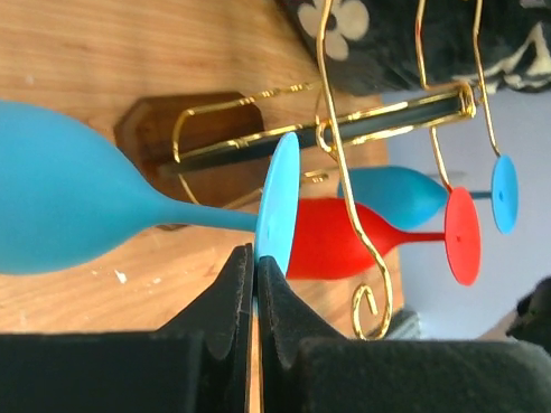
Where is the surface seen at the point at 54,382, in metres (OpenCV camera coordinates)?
(-0.016, 0.013, 0.031)

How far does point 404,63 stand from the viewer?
0.58 m

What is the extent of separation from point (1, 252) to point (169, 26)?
38.0 centimetres

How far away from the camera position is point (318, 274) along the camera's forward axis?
40.1 cm

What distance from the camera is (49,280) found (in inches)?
14.13

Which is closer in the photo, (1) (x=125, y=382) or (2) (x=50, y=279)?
(1) (x=125, y=382)

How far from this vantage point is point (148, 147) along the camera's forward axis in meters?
0.43

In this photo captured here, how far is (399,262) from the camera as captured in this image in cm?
95.8

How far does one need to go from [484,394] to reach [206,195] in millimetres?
466

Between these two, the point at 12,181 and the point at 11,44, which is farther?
the point at 11,44

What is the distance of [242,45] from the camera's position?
56.3 centimetres

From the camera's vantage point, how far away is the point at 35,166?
0.515ft

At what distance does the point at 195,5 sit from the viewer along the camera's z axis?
50.2 cm

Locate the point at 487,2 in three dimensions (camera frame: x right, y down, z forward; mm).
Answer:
(238, -229, 495)

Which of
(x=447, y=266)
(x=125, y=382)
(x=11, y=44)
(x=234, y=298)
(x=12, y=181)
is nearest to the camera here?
(x=125, y=382)

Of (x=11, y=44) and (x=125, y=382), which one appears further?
(x=11, y=44)

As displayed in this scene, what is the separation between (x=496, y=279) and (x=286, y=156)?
82.5 cm

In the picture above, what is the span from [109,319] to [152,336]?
404mm

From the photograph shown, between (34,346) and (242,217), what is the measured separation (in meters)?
0.13

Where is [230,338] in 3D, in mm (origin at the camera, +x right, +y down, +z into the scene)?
(-8, 23, 76)

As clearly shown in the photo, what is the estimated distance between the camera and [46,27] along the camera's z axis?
1.200 feet

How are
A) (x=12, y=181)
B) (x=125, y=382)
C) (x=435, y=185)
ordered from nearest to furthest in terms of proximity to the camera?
(x=125, y=382) < (x=12, y=181) < (x=435, y=185)

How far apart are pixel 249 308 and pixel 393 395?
67mm
